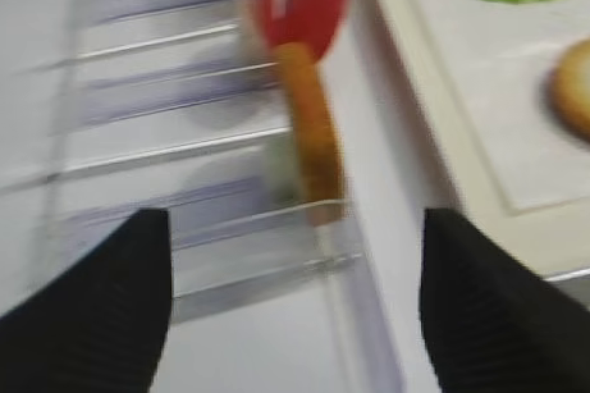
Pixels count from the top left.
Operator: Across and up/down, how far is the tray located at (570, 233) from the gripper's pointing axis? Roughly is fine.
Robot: Right by 15 cm and down by 12 cm.
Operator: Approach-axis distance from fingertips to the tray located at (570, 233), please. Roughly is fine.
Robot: 19 cm.
